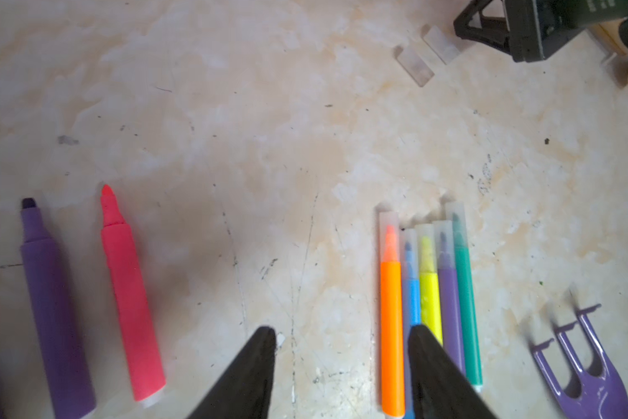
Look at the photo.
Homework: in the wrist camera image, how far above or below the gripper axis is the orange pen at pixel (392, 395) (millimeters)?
down 115 mm
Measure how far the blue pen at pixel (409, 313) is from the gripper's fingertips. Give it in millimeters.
125 mm
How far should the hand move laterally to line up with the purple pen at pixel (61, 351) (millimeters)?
left 151 mm
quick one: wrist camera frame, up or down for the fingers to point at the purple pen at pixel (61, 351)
down
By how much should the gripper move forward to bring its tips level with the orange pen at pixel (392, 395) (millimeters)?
45 mm
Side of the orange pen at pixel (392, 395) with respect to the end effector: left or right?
right
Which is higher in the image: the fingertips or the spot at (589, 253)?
the spot at (589, 253)
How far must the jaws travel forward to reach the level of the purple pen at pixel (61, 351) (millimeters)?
35 mm
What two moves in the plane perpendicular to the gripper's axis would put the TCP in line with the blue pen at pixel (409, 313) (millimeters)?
right 50 mm; down 82 mm
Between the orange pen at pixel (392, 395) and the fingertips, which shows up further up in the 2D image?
the fingertips
